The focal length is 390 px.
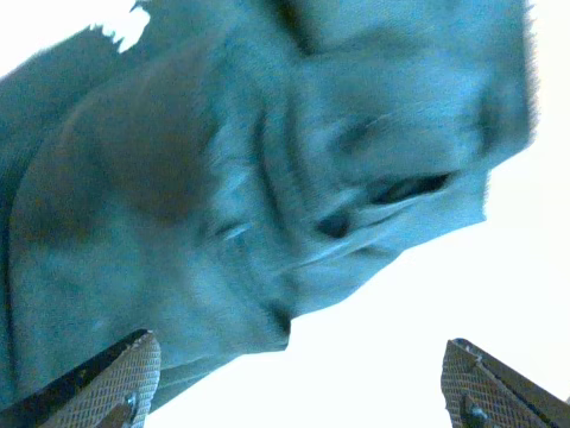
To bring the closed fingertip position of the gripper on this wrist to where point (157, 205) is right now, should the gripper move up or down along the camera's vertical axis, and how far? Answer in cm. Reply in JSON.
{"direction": "up", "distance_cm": 3.8}

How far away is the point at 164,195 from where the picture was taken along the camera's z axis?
15.9 centimetres

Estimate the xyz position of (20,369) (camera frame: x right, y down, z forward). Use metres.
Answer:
(-0.112, 0.066, 0.167)

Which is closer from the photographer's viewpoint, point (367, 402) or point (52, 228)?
point (52, 228)

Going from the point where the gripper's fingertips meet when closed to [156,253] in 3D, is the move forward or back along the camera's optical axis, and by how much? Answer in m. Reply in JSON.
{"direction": "forward", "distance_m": 0.071}

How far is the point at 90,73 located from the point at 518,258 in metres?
0.30

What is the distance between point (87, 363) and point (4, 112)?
126 millimetres

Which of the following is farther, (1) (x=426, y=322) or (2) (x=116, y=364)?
(1) (x=426, y=322)

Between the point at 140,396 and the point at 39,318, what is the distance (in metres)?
0.10

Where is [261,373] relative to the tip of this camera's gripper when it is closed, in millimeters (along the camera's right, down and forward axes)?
(-16, 57, 125)

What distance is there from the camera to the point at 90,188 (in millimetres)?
159

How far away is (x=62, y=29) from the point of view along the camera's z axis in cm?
15.4

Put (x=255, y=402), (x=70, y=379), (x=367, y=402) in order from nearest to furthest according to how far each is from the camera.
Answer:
1. (x=70, y=379)
2. (x=255, y=402)
3. (x=367, y=402)

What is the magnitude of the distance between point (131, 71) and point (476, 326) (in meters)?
0.28

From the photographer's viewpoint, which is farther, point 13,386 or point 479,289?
point 479,289

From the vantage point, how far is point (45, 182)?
6.18 inches

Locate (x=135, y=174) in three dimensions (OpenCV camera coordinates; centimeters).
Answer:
(-6.0, -1.6, 15.8)

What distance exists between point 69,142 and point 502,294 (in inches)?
11.62

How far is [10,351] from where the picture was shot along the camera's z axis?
0.544 feet

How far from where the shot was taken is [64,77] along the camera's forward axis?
15.7cm

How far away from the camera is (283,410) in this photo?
0.23 metres

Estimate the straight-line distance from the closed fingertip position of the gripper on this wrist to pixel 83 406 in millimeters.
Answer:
47

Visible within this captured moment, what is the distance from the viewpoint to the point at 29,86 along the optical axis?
15.4 centimetres

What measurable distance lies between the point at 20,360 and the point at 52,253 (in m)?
0.05

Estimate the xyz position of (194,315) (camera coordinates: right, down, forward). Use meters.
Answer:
(-0.041, 0.046, 0.176)

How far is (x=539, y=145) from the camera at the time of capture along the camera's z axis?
0.27 m

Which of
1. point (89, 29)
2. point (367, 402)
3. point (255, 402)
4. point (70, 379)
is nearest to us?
point (70, 379)
